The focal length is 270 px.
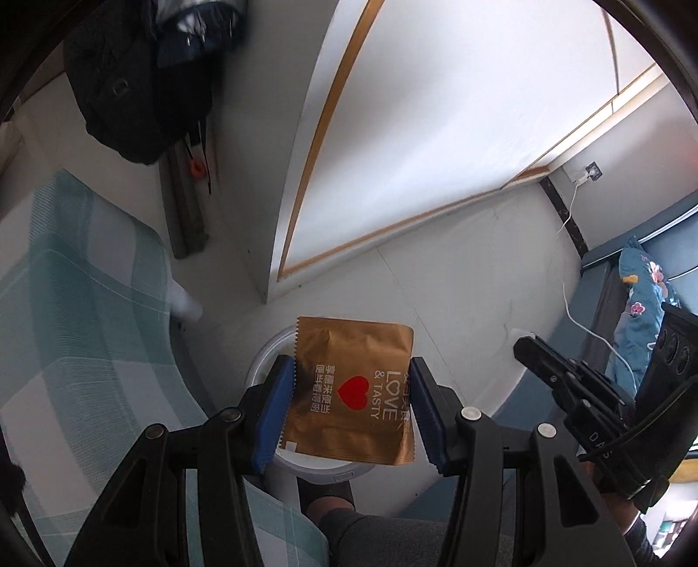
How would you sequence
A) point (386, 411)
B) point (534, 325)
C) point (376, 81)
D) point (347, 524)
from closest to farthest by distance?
point (386, 411) → point (376, 81) → point (347, 524) → point (534, 325)

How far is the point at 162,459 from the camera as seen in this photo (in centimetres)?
4.9

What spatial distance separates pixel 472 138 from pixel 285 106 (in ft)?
0.914

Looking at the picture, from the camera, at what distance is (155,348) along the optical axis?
8.38 inches

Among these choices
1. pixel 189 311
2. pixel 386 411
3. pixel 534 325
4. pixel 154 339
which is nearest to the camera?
pixel 386 411

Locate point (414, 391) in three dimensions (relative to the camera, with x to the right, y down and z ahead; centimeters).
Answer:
(2.7, 3.8, 10.2)

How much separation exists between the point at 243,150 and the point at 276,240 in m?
0.112

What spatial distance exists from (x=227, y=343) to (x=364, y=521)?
39.9cm

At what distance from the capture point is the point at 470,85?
0.560 feet

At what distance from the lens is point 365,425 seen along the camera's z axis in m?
0.103

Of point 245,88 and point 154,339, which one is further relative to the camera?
point 154,339

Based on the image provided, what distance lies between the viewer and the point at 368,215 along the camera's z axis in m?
0.396

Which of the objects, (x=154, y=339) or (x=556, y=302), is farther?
(x=556, y=302)

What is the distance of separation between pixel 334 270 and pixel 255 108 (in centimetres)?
44.2

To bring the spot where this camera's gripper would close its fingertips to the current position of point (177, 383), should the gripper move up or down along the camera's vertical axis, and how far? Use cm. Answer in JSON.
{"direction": "down", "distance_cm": 5.5}

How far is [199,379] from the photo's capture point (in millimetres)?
329

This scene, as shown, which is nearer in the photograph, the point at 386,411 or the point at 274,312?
the point at 386,411

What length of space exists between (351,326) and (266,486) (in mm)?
317

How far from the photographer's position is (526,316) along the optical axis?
2.558 feet

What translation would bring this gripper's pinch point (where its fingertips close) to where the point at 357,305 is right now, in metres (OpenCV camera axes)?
(0.022, -0.018, 0.466)

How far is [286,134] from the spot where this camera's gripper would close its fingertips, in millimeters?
154

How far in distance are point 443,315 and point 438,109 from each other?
543mm

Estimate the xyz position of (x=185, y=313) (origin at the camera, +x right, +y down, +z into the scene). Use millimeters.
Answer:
(-227, 23, 328)

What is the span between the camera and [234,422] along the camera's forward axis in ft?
0.226

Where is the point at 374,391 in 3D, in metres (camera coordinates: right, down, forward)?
(0.011, 0.040, 0.109)

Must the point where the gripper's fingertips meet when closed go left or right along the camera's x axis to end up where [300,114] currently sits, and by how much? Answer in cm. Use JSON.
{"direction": "left", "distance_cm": 2.9}

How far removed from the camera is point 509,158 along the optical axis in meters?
0.467
